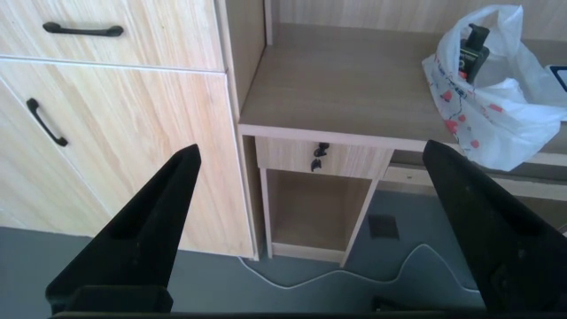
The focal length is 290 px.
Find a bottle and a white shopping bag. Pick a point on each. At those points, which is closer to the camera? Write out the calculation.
Bottle: at (475, 52), depth ≈ 58.5 cm
White shopping bag: at (502, 113), depth ≈ 47.5 cm
Depths: 47.5 < 58.5
Closer: white shopping bag
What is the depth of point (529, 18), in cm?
77.9
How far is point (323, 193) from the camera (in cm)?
112.2
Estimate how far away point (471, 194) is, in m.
0.096
